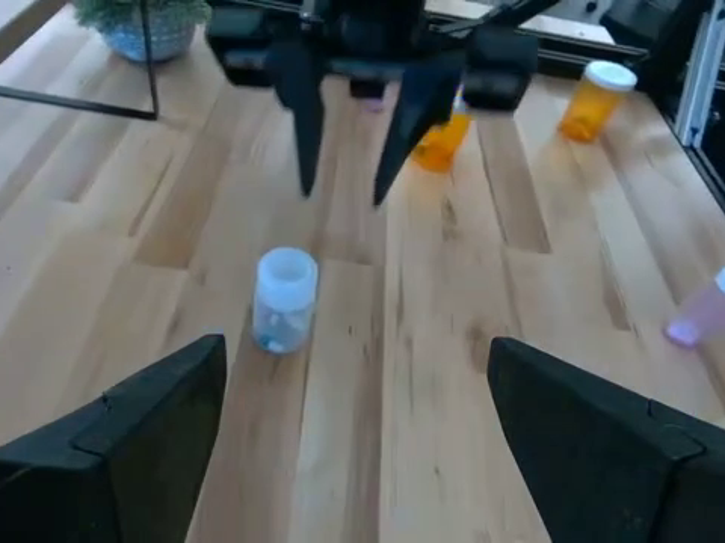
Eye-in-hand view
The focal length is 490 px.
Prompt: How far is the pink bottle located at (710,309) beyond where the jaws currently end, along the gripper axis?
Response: It's 7.8 in.

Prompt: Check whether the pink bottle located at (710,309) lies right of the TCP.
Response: yes

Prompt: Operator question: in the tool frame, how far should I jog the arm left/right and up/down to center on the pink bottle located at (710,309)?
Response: Go 9.7 in to the right and 3.0 in down.

